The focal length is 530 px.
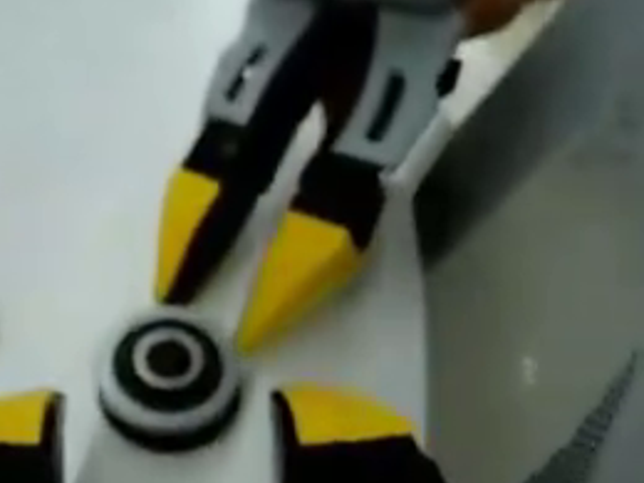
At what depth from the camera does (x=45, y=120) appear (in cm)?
22.3

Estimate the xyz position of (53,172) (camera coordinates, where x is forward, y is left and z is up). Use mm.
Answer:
(202, 114, 28)

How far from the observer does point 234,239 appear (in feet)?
0.64

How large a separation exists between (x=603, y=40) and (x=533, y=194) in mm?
74

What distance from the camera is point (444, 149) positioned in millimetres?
269

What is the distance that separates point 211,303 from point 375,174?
72 millimetres

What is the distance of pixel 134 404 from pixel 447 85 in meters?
0.14

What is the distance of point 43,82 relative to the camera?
24.3 cm

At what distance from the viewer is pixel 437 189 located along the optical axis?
272 millimetres

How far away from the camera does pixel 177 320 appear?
152mm

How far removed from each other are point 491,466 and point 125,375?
0.475 ft

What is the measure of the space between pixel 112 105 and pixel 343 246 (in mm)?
156

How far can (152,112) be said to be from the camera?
0.25m

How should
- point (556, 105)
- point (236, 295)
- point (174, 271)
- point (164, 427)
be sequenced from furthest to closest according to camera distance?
point (556, 105), point (236, 295), point (174, 271), point (164, 427)

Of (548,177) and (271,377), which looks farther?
(548,177)

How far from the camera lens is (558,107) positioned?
218mm

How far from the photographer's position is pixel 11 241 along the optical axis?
6.79 inches

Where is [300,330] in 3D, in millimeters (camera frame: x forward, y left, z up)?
(186, 6, -32)

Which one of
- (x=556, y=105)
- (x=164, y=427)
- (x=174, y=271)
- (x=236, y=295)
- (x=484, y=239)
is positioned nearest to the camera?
(x=164, y=427)

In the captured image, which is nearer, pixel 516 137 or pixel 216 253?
pixel 216 253

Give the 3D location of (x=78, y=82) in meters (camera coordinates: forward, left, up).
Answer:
(0.251, 0.129, 0.085)

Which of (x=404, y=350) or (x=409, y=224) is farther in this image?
(x=409, y=224)

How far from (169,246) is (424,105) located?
9.4 centimetres
